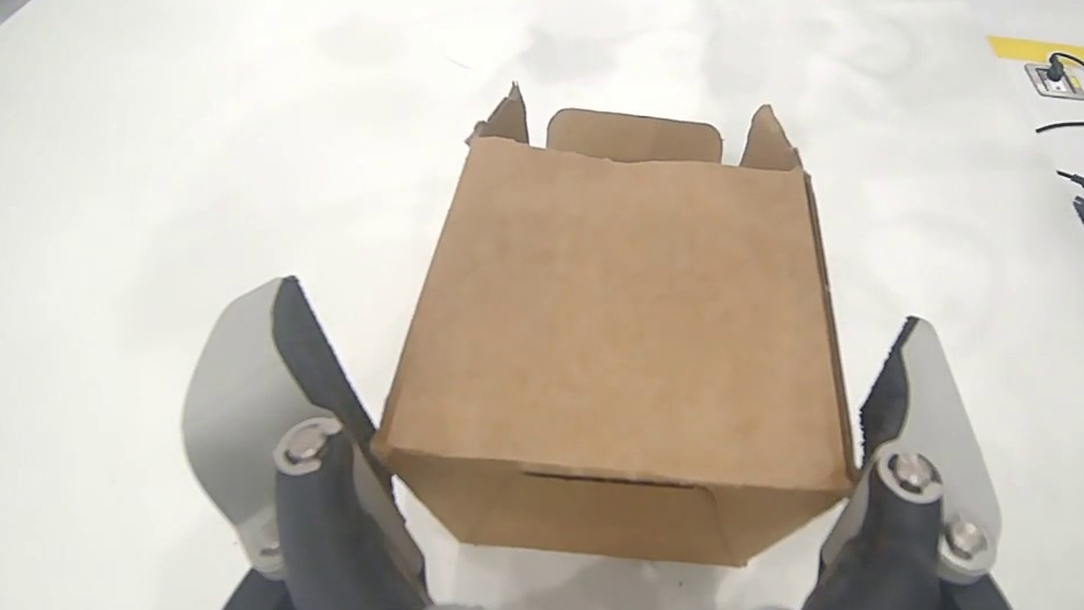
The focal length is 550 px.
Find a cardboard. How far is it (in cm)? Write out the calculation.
Position in the image: (620, 371)
Edge pixels: (416, 310), (835, 342)
Size in pixels = √((835 - 416)² + (342 - 310)²) = 420 px
Physical size ≈ 8.1 cm
Distance = focal length · physical size / size in pixels = 550 · 8.1 / 420 = 10.6 cm
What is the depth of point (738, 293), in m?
0.111
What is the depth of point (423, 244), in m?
0.218
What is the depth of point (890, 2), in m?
0.346
